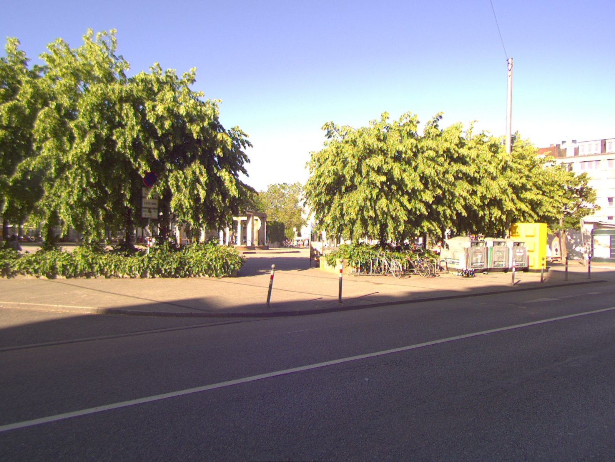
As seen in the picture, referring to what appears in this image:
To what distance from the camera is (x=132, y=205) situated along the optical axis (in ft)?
41.8

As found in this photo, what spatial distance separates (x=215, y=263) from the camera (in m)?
13.6

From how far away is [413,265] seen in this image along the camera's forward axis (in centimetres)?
1639

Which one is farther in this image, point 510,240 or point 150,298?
point 510,240

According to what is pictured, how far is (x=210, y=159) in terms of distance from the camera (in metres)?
14.0

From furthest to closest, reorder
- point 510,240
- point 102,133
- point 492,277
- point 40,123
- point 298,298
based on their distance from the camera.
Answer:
1. point 510,240
2. point 492,277
3. point 102,133
4. point 40,123
5. point 298,298

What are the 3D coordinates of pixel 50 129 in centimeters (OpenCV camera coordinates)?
(-798, -303, 1140)

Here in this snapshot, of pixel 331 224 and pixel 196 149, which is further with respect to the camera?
pixel 331 224

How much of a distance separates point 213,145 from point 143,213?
11.3 feet

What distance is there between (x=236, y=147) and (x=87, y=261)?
6.72 metres

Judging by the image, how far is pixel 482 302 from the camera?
9901 millimetres

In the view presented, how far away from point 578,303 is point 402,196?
7857 millimetres

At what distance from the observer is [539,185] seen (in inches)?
850

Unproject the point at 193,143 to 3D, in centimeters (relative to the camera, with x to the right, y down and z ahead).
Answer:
(-410, -302, 1346)

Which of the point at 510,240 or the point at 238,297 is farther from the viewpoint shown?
the point at 510,240

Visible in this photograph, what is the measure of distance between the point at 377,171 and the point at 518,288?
6731 millimetres

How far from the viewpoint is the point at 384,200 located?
602 inches

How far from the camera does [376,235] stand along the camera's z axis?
18.2 m

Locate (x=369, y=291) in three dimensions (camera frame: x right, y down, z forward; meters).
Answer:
(1.79, 1.68, 11.08)

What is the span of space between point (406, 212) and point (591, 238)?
80.9 feet

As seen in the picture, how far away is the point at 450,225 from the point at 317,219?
6.46 m

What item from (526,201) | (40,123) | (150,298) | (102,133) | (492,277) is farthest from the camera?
(526,201)

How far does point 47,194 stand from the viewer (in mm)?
11885
